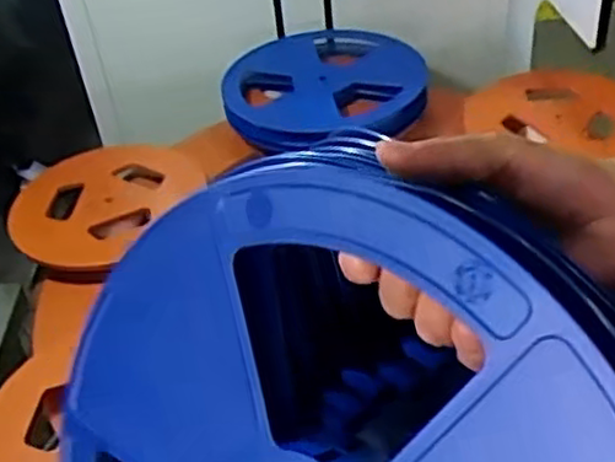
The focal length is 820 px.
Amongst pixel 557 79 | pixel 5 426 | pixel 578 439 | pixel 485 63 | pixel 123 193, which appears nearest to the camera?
pixel 578 439

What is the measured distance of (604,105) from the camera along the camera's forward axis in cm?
122.1

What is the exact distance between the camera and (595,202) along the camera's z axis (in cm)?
32.7

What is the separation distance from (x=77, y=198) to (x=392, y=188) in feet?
3.11

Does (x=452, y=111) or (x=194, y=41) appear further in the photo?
(x=194, y=41)

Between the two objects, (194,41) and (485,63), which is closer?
(194,41)

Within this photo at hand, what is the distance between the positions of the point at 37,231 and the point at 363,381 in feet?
2.63

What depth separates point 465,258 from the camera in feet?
0.91

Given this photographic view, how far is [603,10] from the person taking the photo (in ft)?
3.86

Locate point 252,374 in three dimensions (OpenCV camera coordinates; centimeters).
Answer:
(-2.3, 6.1, 34.8)

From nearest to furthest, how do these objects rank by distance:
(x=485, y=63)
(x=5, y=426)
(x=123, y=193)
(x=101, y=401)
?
(x=101, y=401), (x=5, y=426), (x=123, y=193), (x=485, y=63)

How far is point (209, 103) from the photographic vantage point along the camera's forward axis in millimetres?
1615

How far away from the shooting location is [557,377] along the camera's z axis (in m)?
0.26

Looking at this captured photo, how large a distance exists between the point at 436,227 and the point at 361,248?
0.03 metres

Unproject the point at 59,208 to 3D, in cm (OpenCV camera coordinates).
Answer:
(-35.0, -3.2, 115.9)

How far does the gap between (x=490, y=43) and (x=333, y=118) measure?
0.59 meters

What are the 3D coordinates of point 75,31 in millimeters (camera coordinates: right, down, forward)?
(-409, -352, 1449)

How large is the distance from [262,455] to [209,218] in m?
0.10

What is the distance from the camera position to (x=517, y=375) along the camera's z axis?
0.27m

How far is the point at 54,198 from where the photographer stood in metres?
1.17

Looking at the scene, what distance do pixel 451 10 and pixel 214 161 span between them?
650 millimetres

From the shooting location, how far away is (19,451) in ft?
2.74

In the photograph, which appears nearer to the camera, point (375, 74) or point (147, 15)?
point (375, 74)
